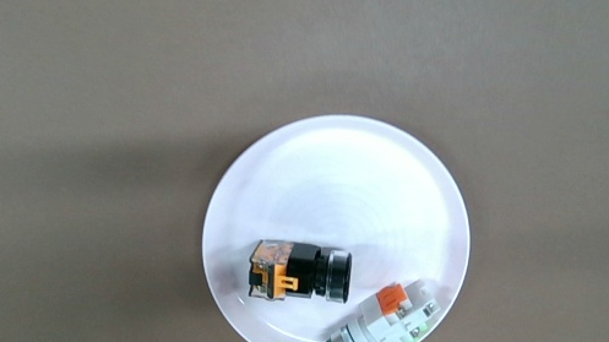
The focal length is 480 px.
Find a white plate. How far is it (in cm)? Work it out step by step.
Position in the image: (349, 184)
Edges: (226, 318), (443, 166)
Size in pixels = sqrt((443 - 226)^2 + (318 - 166)^2) = 265 px
Physical size ≈ 18.3 cm
Depth = focal length * physical size / size in pixels = 480 * 18.3 / 265 = 33.1 cm
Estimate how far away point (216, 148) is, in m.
0.325
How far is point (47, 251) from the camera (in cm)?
33.6
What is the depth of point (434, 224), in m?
0.339
